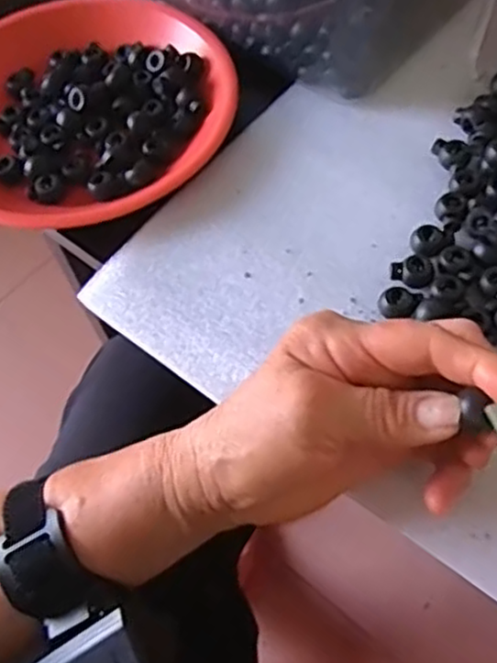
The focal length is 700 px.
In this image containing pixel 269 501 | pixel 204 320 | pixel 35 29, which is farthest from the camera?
pixel 35 29

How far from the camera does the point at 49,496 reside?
323 millimetres

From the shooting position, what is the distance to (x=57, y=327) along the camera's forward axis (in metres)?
1.306

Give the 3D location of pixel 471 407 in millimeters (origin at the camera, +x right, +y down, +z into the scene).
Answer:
(86, 29, 268)

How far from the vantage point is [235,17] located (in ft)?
1.424

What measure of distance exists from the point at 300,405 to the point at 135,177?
0.202 metres

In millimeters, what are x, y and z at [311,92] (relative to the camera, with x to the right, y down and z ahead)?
(40, -151, 438)

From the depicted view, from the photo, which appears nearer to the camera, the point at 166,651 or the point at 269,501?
the point at 269,501

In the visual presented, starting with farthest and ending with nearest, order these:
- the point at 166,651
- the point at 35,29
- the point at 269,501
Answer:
the point at 166,651 > the point at 35,29 > the point at 269,501

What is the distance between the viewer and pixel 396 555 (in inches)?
39.74

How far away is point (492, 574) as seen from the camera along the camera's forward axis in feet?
0.964

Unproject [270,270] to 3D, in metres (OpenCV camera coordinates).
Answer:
(0.012, -0.033, 0.375)

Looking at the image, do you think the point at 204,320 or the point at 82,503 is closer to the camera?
the point at 82,503

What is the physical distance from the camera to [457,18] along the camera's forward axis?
444 mm

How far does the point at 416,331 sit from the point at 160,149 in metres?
0.217

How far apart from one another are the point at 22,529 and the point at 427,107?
0.328 m

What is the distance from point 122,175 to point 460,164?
0.643 feet

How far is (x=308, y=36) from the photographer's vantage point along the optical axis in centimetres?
40.5

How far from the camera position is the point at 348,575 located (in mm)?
1031

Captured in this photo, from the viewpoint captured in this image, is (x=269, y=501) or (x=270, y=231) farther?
(x=270, y=231)

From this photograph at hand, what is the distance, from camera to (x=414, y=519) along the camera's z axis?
0.310 m

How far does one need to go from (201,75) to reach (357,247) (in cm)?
15.7
